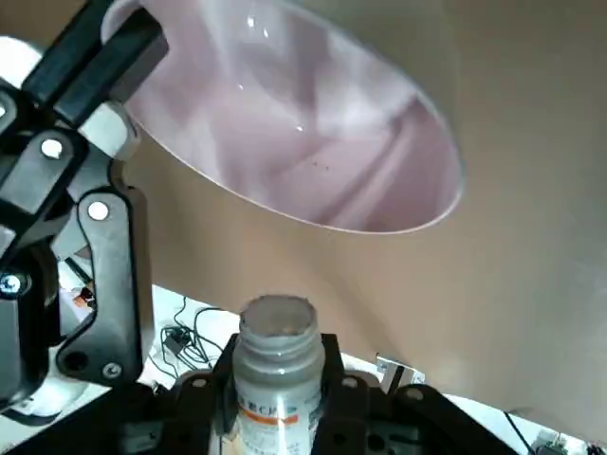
Give the depth of the spot at pixel (487, 255) relative to the camera. I need it in cm. Number only.
38.2
Tell me how far into the scene the small open white bottle seen at (277, 374) sits, measured from the camera. I need it in cm. Number only.
11.7
What's the camera's distance to the glossy pale pink bowl seen at (295, 123)? I need it in cm. Number only.
23.3
